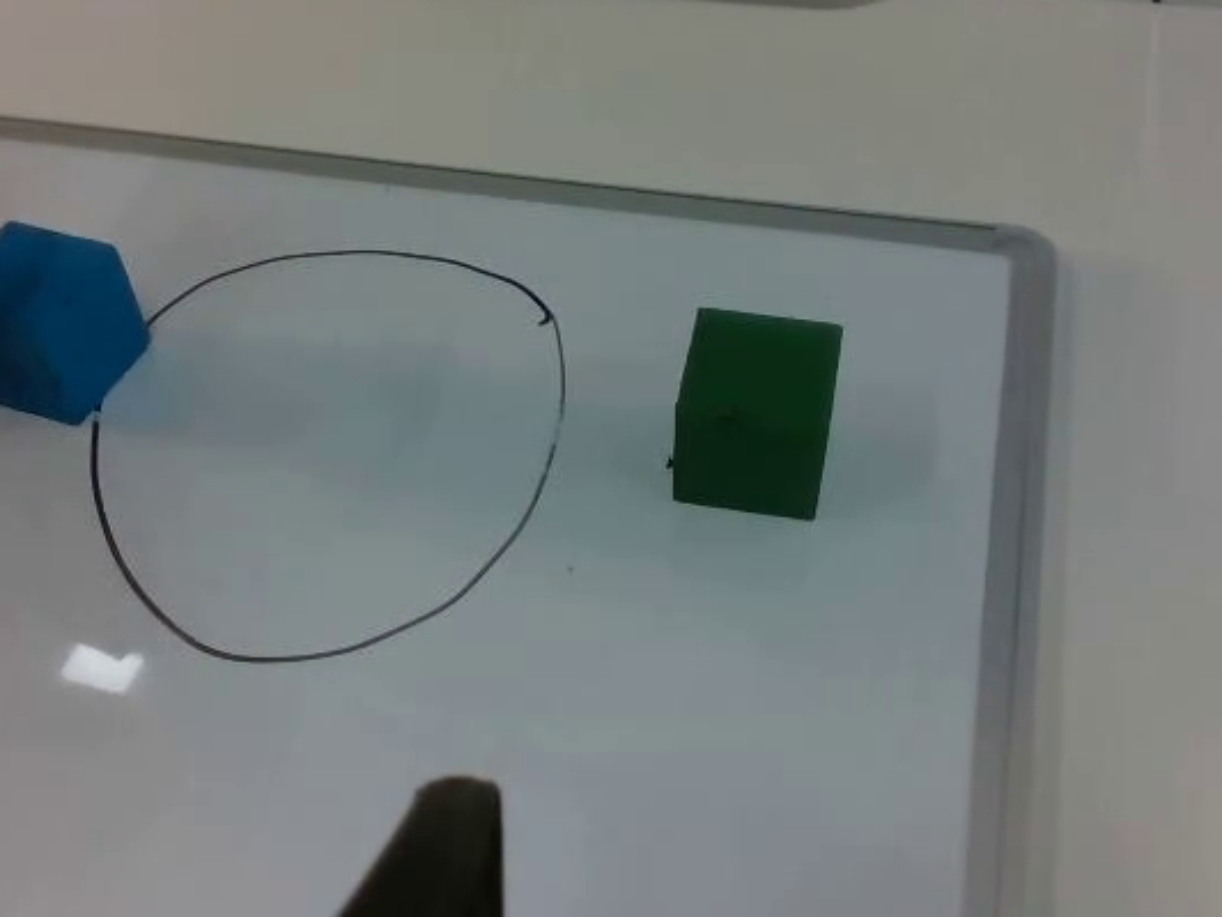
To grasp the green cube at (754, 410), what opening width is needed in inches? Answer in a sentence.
That'd be about 1.9 inches.
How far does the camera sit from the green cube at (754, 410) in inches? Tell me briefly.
Around 17.5 inches.
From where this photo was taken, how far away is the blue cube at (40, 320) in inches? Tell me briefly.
Depth: 19.3 inches.
